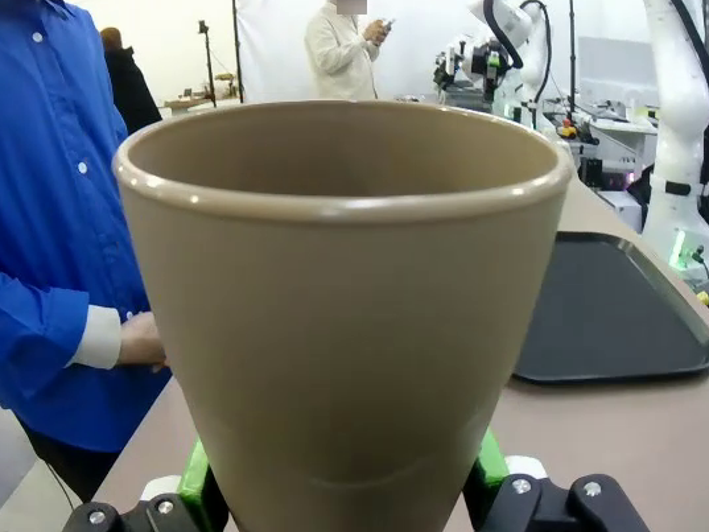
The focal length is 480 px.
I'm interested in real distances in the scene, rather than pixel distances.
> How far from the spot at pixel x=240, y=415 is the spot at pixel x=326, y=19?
2.670m
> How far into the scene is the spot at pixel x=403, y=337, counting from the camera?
0.058m
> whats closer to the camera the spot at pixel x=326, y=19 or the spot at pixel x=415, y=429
the spot at pixel x=415, y=429
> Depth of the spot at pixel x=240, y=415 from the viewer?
0.069m
